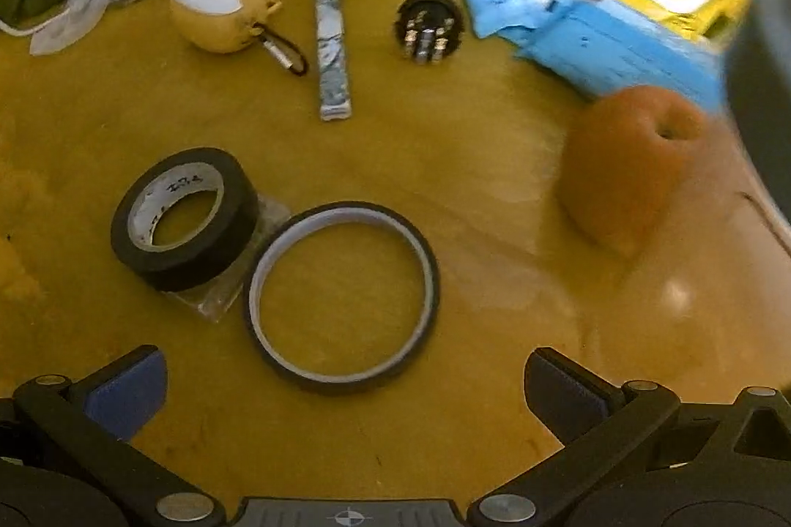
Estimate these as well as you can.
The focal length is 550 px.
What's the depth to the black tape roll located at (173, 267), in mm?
The camera is 227 mm from the black tape roll located at (173, 267).
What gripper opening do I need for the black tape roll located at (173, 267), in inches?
Something like 2.6 in.
